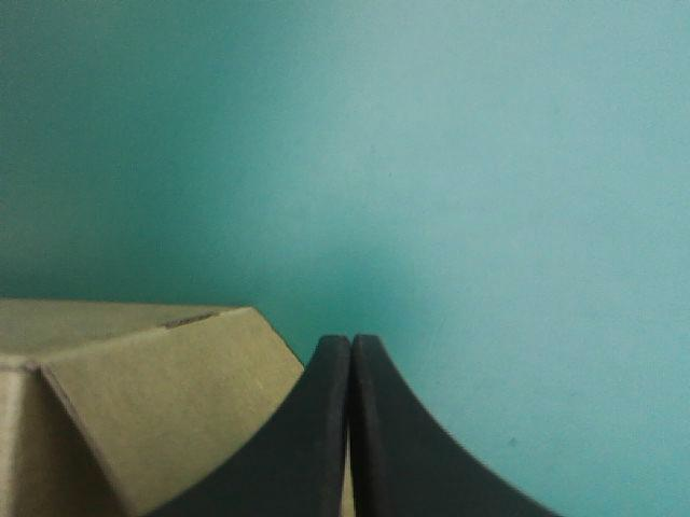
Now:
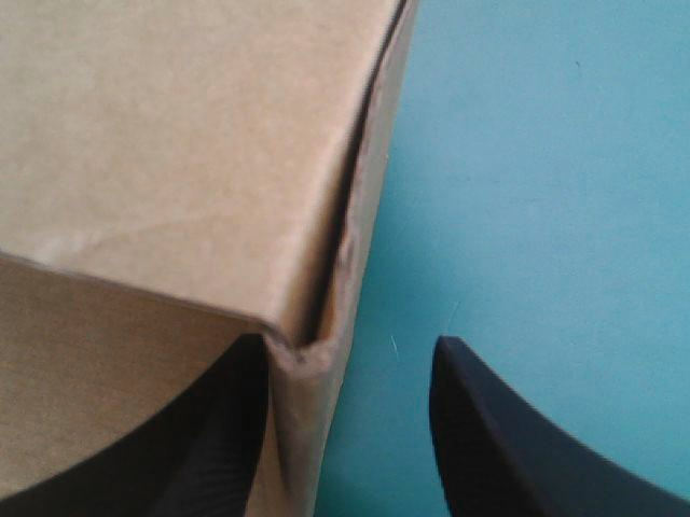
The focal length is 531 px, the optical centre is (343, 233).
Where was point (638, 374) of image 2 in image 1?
[601, 403]
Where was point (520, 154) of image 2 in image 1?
[503, 195]
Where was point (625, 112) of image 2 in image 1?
[597, 164]
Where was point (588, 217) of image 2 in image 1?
[561, 255]
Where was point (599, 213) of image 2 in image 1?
[572, 253]
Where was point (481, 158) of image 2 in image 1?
[468, 196]
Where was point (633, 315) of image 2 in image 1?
[598, 347]
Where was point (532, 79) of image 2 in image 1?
[516, 128]
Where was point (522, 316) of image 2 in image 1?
[498, 344]
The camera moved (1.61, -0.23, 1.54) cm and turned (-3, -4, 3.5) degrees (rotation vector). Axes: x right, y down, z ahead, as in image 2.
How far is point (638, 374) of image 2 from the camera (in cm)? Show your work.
In image 1: (601, 403)
Lens distortion: small
Without the rotation = (601, 403) rotated by (3, 4, -3.5) degrees = (654, 361)
Shift in x = 654 − 638 = 16 px
Pixels from centre = 654 − 343 = 311 px
Depth = (focal length × move right − pixels from centre × move ahead) ÷ shift = (531 × 1.61 − 311 × 1.54) ÷ 16 = (854.91 − 478.94) ÷ 16 = 375.97 ÷ 16 = 23.5 cm
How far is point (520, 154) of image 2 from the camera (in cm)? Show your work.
In image 1: (503, 195)
Lens distortion: small
Without the rotation = (503, 195) rotated by (3, 4, -3.5) degrees = (542, 155)
Shift in x = 542 − 520 = 22 px
Pixels from centre = 542 − 343 = 199 px
Depth = (focal length × move right − pixels from centre × move ahead) ÷ shift = (531 × 1.61 − 199 × 1.54) ÷ 22 = (854.91 − 306.46) ÷ 22 = 548.45 ÷ 22 = 24.9 cm
